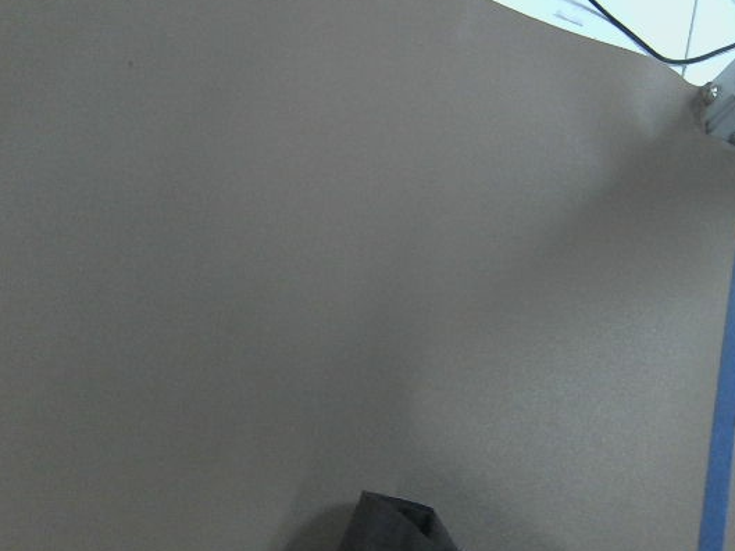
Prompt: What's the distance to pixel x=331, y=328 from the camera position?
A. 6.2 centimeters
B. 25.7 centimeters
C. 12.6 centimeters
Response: B

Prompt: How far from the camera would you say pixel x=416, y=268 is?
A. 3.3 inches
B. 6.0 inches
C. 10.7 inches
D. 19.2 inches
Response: C

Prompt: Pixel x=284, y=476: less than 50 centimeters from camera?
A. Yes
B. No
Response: A

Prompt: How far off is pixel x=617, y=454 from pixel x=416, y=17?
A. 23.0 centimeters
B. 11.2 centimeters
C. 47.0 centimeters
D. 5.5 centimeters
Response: A

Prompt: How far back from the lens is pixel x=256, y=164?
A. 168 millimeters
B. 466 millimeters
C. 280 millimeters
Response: C

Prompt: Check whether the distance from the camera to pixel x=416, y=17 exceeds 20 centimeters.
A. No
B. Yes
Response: B

